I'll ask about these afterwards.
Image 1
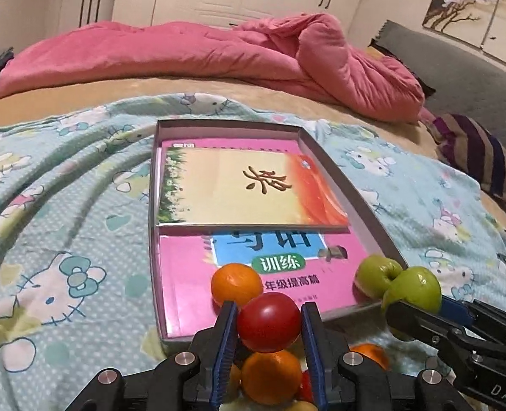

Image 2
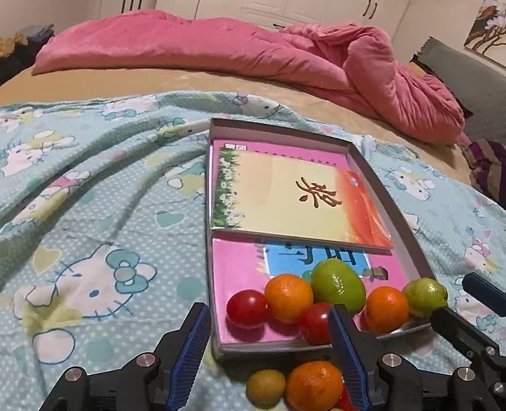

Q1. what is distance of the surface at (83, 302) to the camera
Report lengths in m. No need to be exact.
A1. 0.15 meters

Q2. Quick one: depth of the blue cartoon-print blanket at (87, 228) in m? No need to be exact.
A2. 0.20 meters

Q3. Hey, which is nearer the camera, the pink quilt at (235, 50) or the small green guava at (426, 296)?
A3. The small green guava

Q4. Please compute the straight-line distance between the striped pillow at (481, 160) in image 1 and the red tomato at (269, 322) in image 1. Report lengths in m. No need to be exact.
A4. 0.92 meters

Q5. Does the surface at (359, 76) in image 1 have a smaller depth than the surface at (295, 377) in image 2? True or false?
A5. False

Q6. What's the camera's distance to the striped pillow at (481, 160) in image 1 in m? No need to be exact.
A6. 0.61 meters

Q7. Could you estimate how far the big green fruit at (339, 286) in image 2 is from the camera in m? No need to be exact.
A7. 0.18 meters

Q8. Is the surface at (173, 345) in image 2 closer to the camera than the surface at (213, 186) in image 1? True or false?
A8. True

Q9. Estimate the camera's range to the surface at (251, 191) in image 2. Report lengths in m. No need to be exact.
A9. 0.28 meters

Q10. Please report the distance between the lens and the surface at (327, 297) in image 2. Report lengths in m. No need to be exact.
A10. 0.18 meters

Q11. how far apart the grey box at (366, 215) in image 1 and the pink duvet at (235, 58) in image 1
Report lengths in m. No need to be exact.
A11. 0.57 meters

